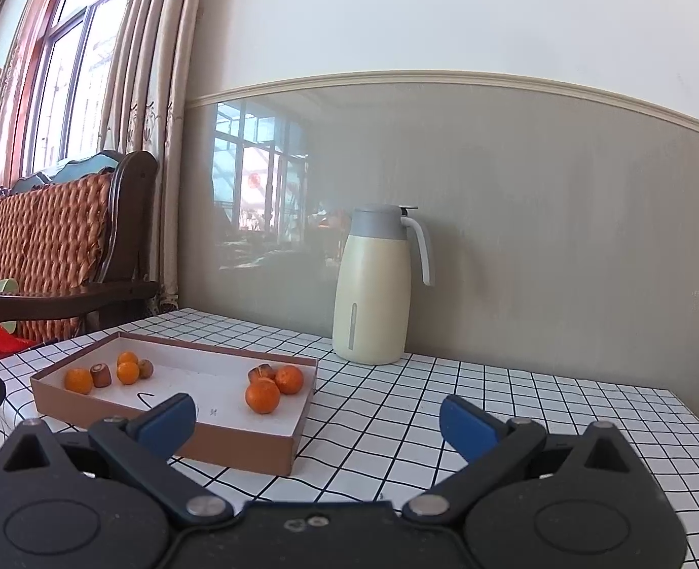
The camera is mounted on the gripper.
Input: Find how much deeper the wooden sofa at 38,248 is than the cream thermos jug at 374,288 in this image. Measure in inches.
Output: 9.5 inches
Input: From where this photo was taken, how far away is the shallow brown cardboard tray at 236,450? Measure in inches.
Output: 12.3 inches
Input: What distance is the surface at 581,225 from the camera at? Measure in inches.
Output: 24.2 inches
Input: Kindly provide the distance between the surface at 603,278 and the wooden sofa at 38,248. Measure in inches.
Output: 57.0 inches
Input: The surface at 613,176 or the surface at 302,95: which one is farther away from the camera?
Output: the surface at 302,95
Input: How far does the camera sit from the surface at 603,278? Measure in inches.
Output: 23.9 inches
